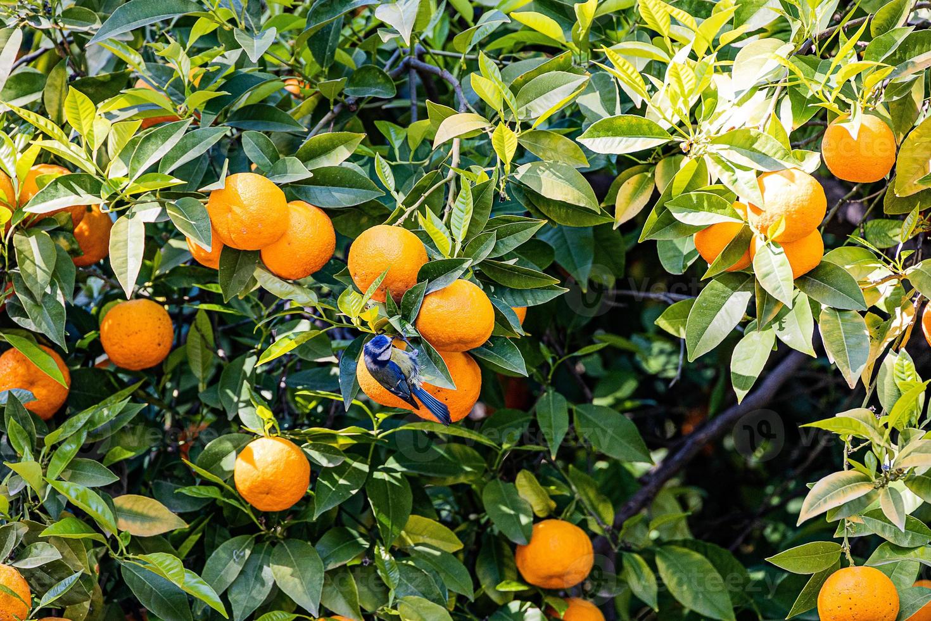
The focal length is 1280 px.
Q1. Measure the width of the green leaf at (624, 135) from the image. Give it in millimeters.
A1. 37 mm

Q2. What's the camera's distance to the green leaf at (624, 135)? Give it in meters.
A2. 1.261 m

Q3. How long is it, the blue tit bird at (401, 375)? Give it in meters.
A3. 0.103 m

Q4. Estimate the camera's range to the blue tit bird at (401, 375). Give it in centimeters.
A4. 114.6 cm

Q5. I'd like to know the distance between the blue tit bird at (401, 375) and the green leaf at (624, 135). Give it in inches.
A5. 13.1 in

